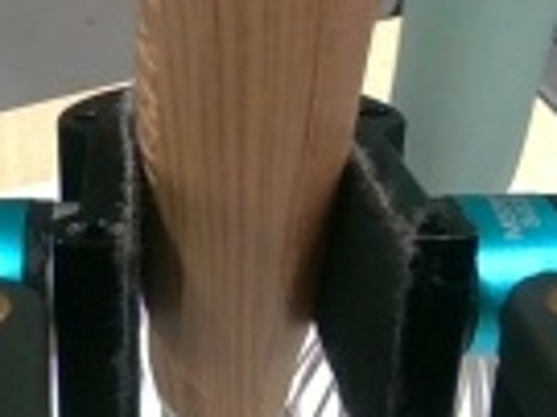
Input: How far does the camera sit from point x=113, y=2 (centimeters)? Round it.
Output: 177 centimeters
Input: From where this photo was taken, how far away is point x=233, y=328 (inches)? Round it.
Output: 4 inches
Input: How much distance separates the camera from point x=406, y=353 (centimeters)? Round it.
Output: 8 centimeters
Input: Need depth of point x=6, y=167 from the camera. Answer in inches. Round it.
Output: 23 inches
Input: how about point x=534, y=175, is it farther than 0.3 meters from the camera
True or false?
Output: True
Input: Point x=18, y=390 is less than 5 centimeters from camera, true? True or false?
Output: False
